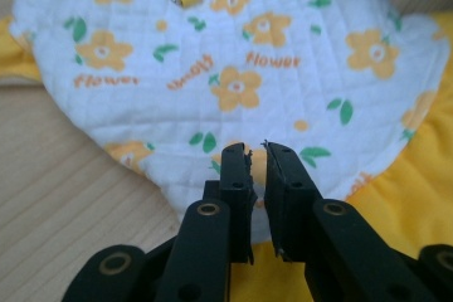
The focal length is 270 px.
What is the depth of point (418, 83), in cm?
14.2
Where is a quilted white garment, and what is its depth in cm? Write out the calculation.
Location: (308, 74)
Opposite edges: (61, 108), (428, 108)
Apparent size = 428 - 61 = 367 px
Physical size: about 18.6 cm
Distance = focal length * physical size / apparent size = 270 * 18.6 / 367 = 13.7 cm
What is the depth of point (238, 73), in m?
0.150
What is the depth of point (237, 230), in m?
0.077
